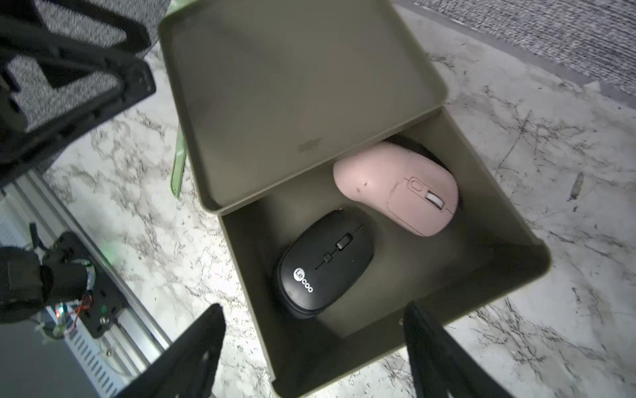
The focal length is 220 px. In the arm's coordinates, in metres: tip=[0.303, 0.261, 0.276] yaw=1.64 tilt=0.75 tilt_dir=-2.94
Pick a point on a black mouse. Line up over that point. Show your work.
Black mouse: pixel (328, 257)
Where the gripper would land: (324, 294)
Error right in the image ≈ 0.004 m
Error up in the image ≈ 0.027 m
Image right, in the arm's axes = (cos(yaw), sin(yaw)) = (cos(1.64), sin(1.64)) = (-0.069, 0.998)
Image up, in the arm's axes = (-sin(yaw), cos(yaw)) = (-0.998, -0.069)
Move = error right × image right + error up × image up = 0.004 × (-0.069, 0.998) + 0.027 × (-0.998, -0.069) = (-0.027, 0.002) m
New position = tip + move = (0.303, 0.261) + (-0.027, 0.002) = (0.276, 0.263) m
Distance to move = √((-0.027)² + 0.002²) = 0.027 m
Lined up before moving (within 0.02 m)? 0.027 ≥ 0.02, so no
